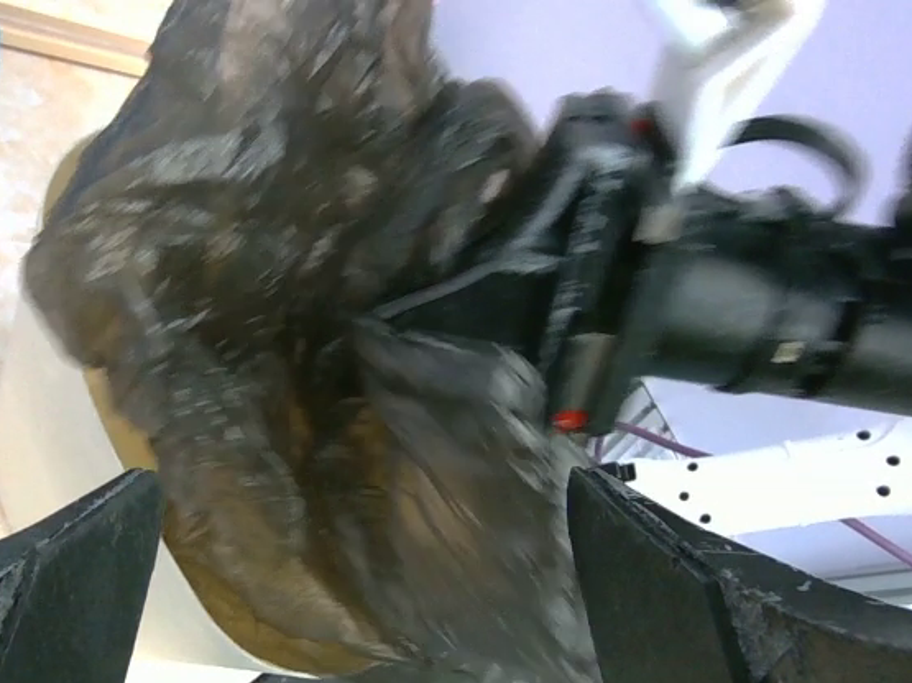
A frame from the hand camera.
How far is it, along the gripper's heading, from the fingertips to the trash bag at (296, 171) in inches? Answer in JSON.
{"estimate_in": 4.0}
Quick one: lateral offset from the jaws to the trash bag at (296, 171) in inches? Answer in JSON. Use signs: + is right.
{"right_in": -0.8}
